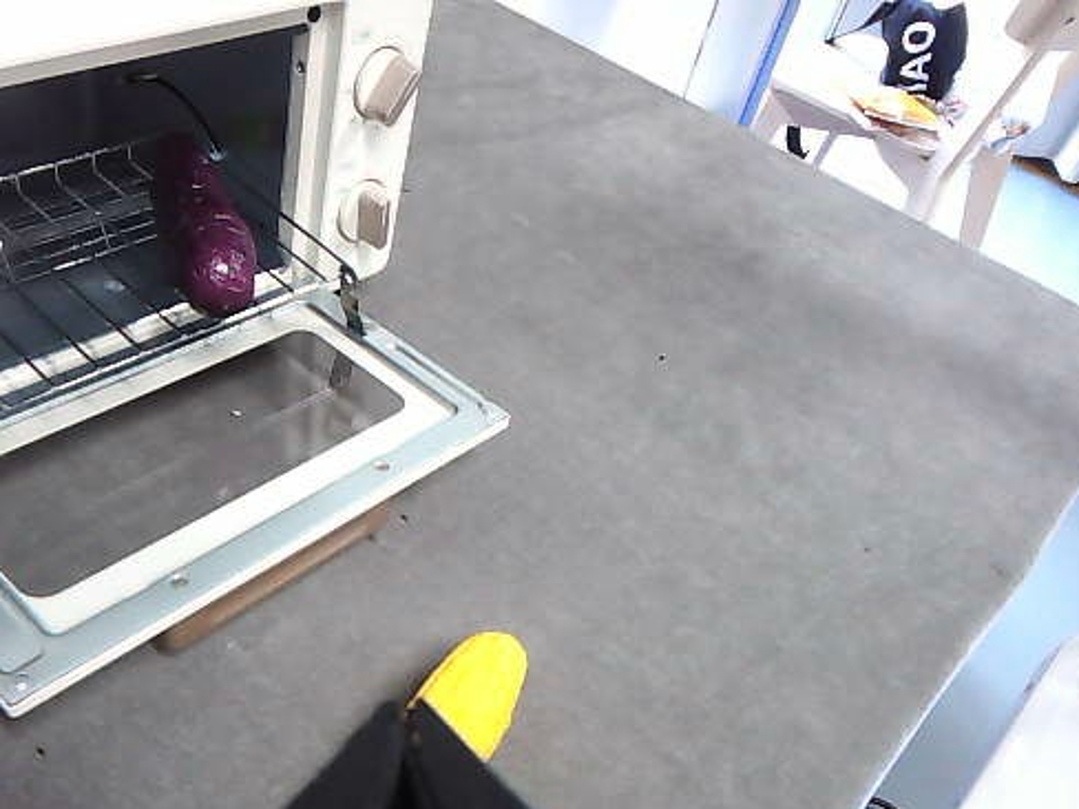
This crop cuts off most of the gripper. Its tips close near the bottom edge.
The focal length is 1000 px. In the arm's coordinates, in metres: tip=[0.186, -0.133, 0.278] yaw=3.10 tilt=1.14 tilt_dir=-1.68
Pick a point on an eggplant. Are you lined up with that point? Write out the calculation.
Eggplant: pixel (211, 228)
Going straight down, the gripper lands: below the picture
Error right in the picture ≈ -0.072 m
Error up in the picture ≈ 0.366 m
Picture right, in the arm's axes = (cos(yaw), sin(yaw)) = (cos(3.10), sin(3.10)) = (-0.999, 0.042)
Picture up, in the arm's axes = (-sin(yaw), cos(yaw)) = (-0.042, -0.999)
Move = error right × picture right + error up × picture up = -0.072 × (-0.999, 0.042) + 0.366 × (-0.042, -0.999) = (0.057, -0.369) m
Target = tip + move = (0.186, -0.133) + (0.057, -0.369) = (0.243, -0.502) m
Distance to move = √(0.057² + (-0.369)²) = 0.373 m
Lined up (within 0.02 m)? 0.373 ≥ 0.02, so no
